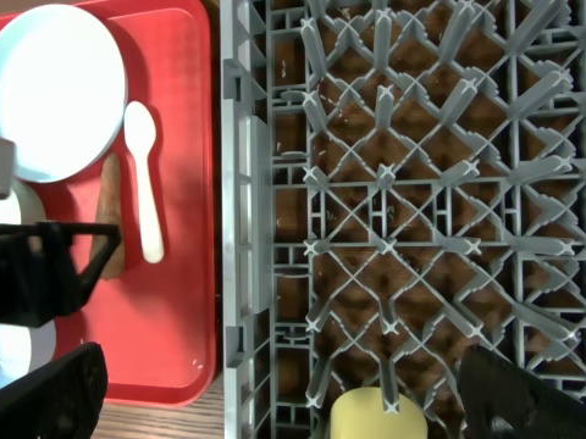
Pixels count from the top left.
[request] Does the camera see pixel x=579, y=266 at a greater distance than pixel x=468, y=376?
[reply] Yes
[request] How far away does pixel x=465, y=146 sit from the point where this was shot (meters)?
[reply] 0.333
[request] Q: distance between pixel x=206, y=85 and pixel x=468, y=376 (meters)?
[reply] 0.347
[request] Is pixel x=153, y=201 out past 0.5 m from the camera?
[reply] No
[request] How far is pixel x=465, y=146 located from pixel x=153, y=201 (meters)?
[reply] 0.289
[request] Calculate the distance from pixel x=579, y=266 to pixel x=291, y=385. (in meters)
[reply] 0.254
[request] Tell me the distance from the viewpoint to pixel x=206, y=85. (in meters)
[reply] 0.373
